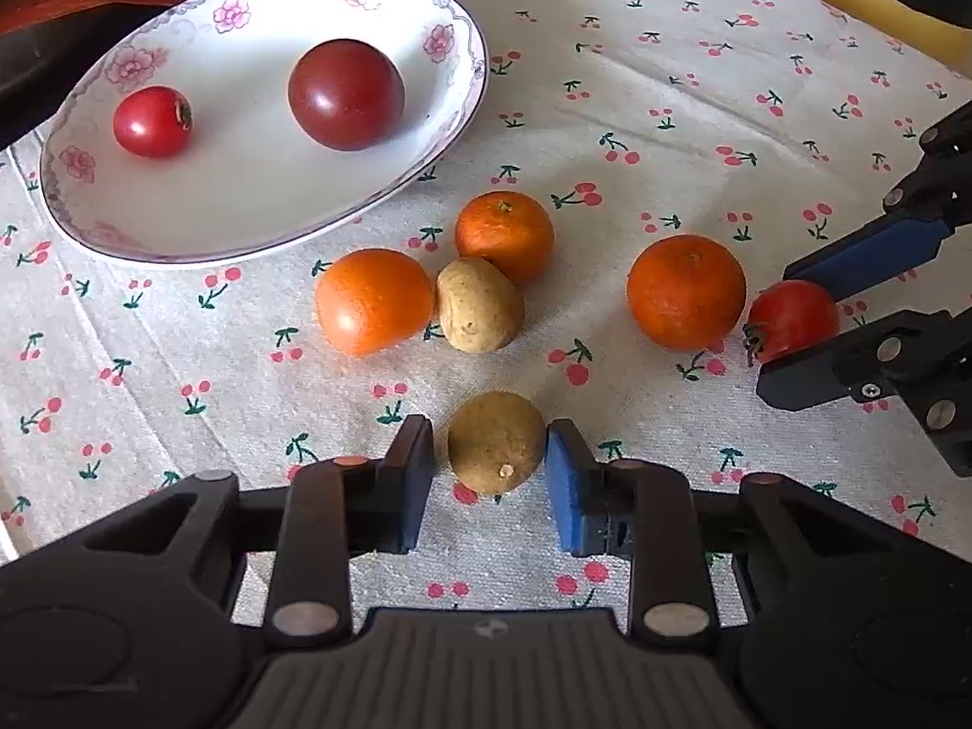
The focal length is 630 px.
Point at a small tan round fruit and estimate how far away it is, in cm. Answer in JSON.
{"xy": [496, 433], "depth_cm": 15.0}
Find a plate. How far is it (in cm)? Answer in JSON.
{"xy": [252, 185], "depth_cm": 22.3}
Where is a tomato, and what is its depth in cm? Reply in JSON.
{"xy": [346, 93], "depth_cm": 20.4}
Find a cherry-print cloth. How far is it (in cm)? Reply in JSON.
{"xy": [2, 387], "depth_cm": 17.5}
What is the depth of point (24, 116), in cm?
31.0
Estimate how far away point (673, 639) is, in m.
0.06
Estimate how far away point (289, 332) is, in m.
0.19
